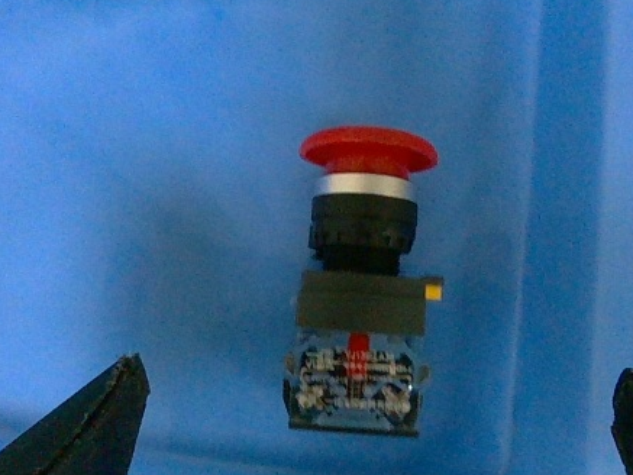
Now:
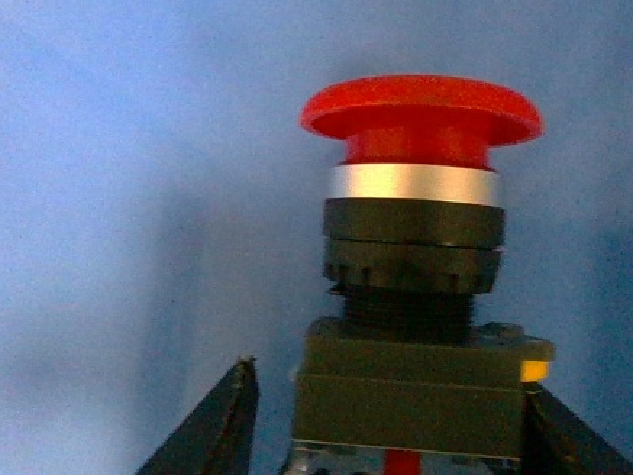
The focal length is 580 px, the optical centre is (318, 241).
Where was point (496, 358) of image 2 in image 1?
[412, 281]
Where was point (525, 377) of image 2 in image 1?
[427, 295]
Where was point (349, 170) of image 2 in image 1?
[329, 178]
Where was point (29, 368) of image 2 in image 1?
[95, 312]
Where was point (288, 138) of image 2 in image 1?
[280, 163]
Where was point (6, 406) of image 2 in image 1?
[77, 338]
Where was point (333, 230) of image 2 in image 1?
[318, 213]
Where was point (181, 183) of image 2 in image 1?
[207, 189]
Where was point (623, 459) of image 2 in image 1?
on the gripper
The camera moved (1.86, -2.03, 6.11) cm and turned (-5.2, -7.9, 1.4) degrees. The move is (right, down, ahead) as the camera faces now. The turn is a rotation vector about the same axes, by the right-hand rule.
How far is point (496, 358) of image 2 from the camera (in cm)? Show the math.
Same point in image 1: (412, 281)
Lens distortion: small
With the camera's turn undone = (412, 281) rotated by (5.2, 7.9, -1.4) degrees = (497, 225)
Shift in y = 225 - 358 = -133 px
Pixels from centre = 225 - 241 = -16 px
Depth = (focal length * move down - pixels from centre * move ahead) / shift = (580 * (-2.03) - (-16) * 6.11) / (-133) = (-1177.4 - (-97.76)) / (-133) = -1079.64 / (-133) = 8.1 cm
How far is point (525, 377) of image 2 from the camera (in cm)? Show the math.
Same point in image 1: (427, 295)
Lens distortion: small
With the camera's turn undone = (427, 295) rotated by (5.2, 7.9, -1.4) degrees = (513, 239)
Shift in y = 239 - 377 = -138 px
Pixels from centre = 239 - 241 = -2 px
Depth = (focal length * move down - pixels from centre * move ahead) / shift = (580 * (-2.03) - (-2) * 6.11) / (-138) = (-1177.4 - (-12.22)) / (-138) = -1165.18 / (-138) = 8.4 cm
